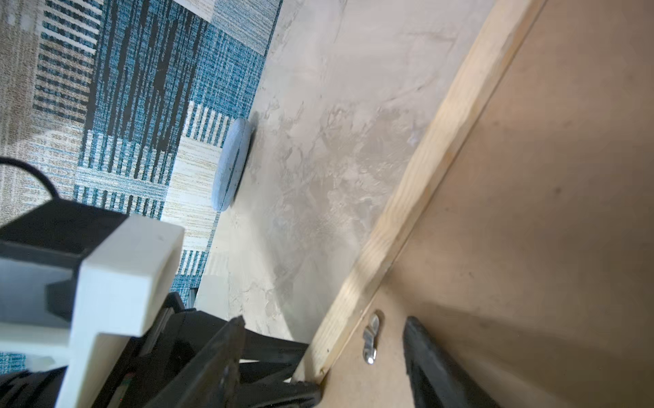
**Question:** How far back from the lens is the small metal clip seen at (370, 339)? Use centimeters.
**Answer:** Roughly 12.1 cm from the viewpoint.

**Question:** What is the distance between the small metal clip seen at (370, 339) and the surface at (126, 220), measured point to point? Use centimeters.
**Answer:** Roughly 12.4 cm.

**Question:** Seen from the camera, which is farther off, the surface at (162, 245) or the surface at (208, 195)?
**Answer:** The surface at (208, 195) is farther.

**Question:** Give an estimate of the distance between the surface at (208, 195) and the surface at (162, 245). Use centimeters.
**Answer:** The distance is about 51.3 cm.

